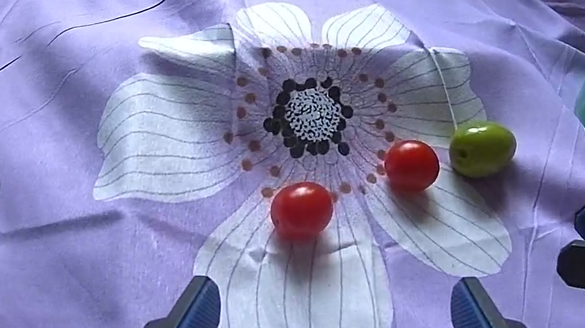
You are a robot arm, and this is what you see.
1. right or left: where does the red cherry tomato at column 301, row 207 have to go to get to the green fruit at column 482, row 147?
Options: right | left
right
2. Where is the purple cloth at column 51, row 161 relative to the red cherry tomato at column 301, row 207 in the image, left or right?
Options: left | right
left
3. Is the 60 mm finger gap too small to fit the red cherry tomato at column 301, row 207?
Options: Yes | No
No
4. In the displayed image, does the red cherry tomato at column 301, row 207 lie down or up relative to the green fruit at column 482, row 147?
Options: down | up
down
